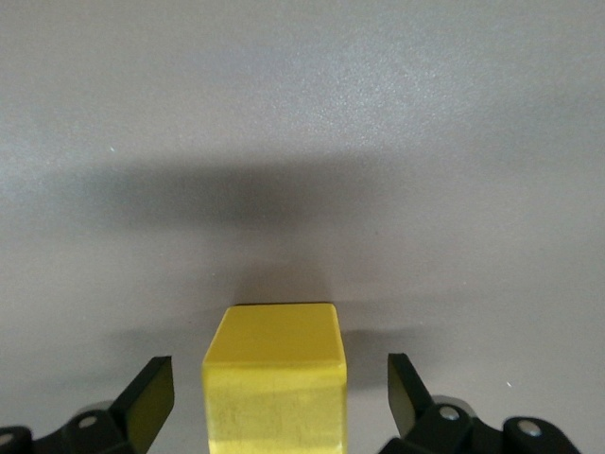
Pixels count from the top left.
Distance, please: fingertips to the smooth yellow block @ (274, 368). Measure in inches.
Roughly 1.8 inches.
